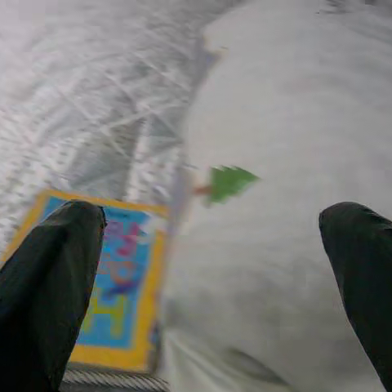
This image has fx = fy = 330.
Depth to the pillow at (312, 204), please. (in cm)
23

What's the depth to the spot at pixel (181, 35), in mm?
749

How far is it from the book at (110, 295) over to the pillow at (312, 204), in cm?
21

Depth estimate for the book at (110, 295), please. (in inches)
13

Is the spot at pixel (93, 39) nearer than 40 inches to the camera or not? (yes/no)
Yes.

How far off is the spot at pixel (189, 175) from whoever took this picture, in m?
0.32

